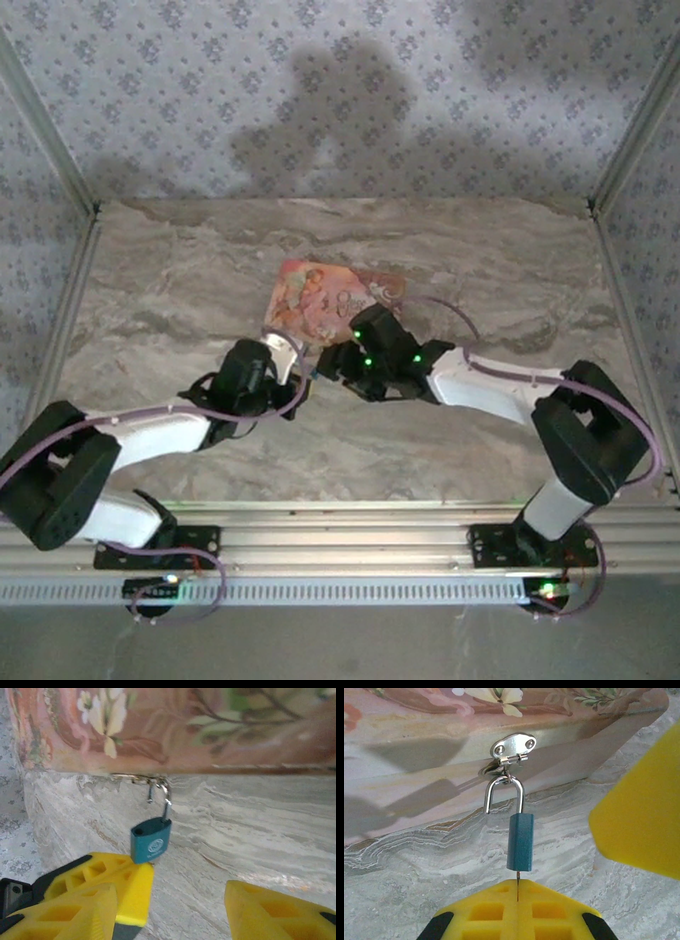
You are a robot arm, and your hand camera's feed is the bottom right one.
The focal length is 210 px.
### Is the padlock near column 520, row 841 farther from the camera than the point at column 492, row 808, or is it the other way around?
point at column 492, row 808

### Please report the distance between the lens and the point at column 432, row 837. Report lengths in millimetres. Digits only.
143

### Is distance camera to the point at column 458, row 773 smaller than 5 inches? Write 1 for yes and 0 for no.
1

